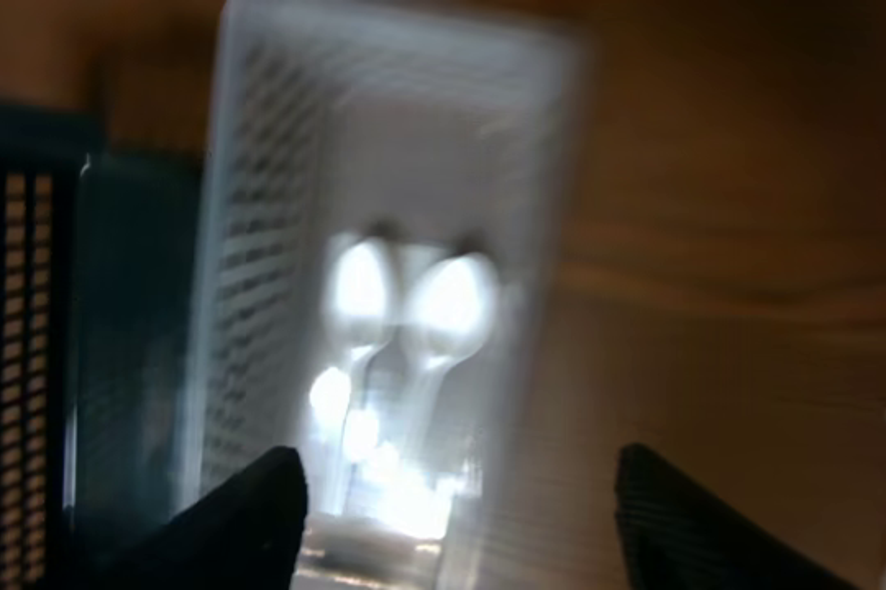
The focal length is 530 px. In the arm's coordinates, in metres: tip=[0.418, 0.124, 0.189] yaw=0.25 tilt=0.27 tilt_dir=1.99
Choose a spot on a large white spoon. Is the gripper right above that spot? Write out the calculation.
Large white spoon: at (450, 310)
Where the gripper would land: (470, 301)
Gap right in the image ≈ -0.011 m
Gap up in the image ≈ -0.006 m
Image right, in the arm's axes = (cos(yaw), sin(yaw)) = (cos(0.25), sin(0.25)) = (0.969, 0.247)
Image up, in the arm's axes = (-sin(yaw), cos(yaw)) = (-0.247, 0.969)
Move = gap right × image right + gap up × image up = -0.011 × (0.969, 0.247) + (-0.006) × (-0.247, 0.969) = (-0.009, -0.009) m
Goal = tip + move = (0.418, 0.124) + (-0.009, -0.009) = (0.409, 0.115) m
Length of the move = √((-0.009)² + (-0.009)²) = 0.013 m
Lined up (within 0.02 m)? 0.013 < 0.02, so yes
